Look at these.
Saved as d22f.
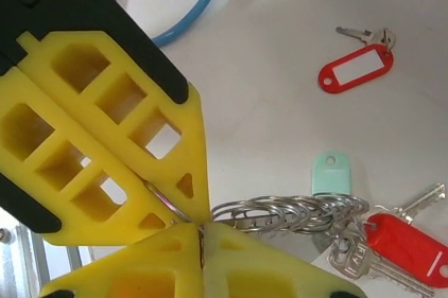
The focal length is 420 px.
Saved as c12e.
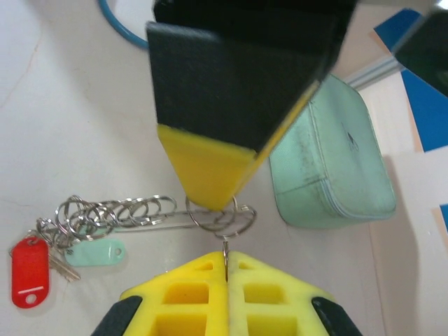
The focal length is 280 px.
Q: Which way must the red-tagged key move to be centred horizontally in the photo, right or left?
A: right
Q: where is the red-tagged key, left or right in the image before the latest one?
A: right
